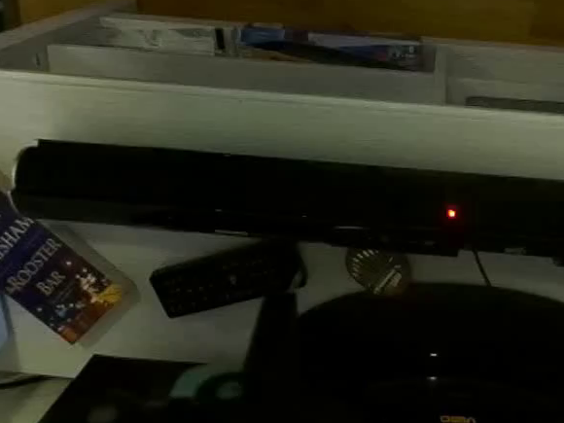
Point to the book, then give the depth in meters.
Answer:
(29, 259), 0.754 meters

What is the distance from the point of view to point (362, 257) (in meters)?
0.703

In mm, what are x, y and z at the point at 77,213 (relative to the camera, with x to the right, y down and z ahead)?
(-183, 2, 671)

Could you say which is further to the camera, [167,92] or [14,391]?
[14,391]

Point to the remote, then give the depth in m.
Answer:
(223, 279), 0.746 m

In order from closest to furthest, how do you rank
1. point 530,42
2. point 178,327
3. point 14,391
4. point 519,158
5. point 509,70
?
point 519,158
point 178,327
point 14,391
point 509,70
point 530,42

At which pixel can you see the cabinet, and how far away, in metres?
(218, 123), 0.689 metres

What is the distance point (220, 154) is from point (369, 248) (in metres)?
0.163

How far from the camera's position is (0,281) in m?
0.771

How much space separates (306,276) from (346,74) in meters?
0.300

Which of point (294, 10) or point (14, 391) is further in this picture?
point (294, 10)

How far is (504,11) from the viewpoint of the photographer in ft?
3.811

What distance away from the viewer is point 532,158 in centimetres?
62.2

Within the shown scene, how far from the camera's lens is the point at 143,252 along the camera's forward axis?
769 millimetres

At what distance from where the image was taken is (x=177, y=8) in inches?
50.28

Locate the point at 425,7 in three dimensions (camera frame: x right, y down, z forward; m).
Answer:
(0.241, -0.343, 1.186)

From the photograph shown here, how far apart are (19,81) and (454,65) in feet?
2.003

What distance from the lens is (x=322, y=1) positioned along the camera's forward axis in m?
1.219

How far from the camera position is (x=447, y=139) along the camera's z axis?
63.6cm

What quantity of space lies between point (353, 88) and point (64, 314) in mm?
429

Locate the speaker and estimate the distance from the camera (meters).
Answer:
[276, 191], 0.629 meters
